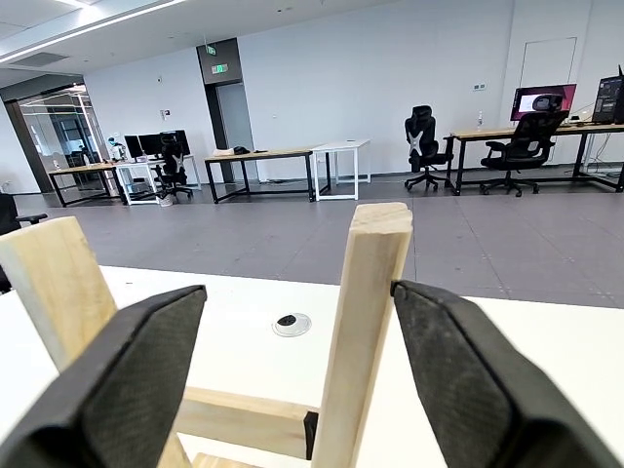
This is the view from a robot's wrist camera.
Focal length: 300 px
The actual distance between the spot at x=122, y=277 and the spot at x=500, y=419 is close to 71.2 cm.
Relative to the camera, the spot at x=500, y=419 sits at a depth of 5.5 cm.
The image puts the spot at x=81, y=269 at a depth of 12.7 cm.
Relative to the camera, the spot at x=570, y=276 sits at a depth of 160.4 cm.
Of the spot at x=122, y=277 and the spot at x=476, y=374, the one farther from the camera is the spot at x=122, y=277.
As the crow flies, the spot at x=570, y=276 to the spot at x=476, y=374 is 208.3 cm.
The distance from the camera to the spot at x=476, y=360 is 6.0 cm.
